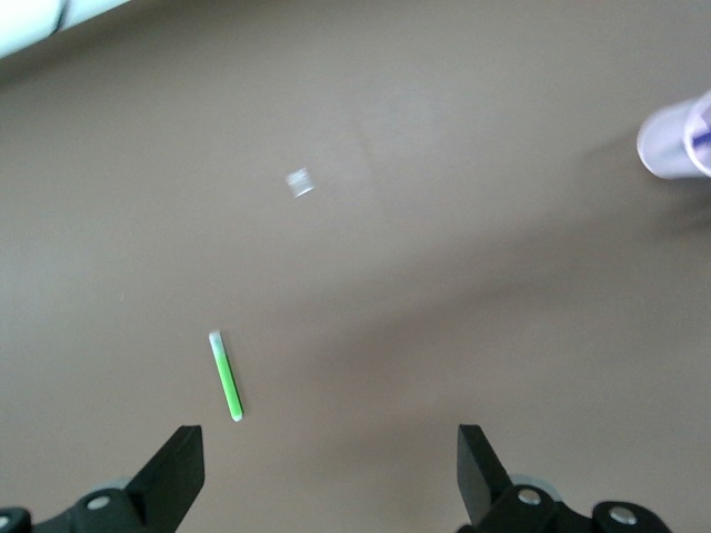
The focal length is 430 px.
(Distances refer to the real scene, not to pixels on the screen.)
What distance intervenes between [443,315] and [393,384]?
12.1cm

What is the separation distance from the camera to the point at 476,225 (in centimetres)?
55.9

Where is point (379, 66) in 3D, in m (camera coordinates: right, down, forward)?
(0.025, -0.255, 0.533)

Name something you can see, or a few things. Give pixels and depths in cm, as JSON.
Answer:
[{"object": "pen", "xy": [227, 376], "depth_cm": 61.7}]

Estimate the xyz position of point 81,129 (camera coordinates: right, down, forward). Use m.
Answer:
(-0.372, -0.191, 0.572)

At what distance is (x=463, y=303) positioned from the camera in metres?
0.579

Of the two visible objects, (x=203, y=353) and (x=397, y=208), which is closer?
(x=397, y=208)

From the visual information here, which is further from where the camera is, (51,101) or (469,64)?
(51,101)

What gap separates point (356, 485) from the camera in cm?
63.9

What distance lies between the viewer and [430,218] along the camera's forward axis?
0.561 m

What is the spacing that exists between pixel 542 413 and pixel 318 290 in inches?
14.06

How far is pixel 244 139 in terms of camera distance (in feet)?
1.837

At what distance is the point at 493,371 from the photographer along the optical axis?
593mm

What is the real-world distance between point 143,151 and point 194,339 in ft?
0.874

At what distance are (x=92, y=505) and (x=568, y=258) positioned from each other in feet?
1.876

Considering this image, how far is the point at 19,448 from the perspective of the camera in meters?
0.668

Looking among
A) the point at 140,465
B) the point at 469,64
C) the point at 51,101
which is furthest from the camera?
the point at 140,465

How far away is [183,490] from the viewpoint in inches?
5.26
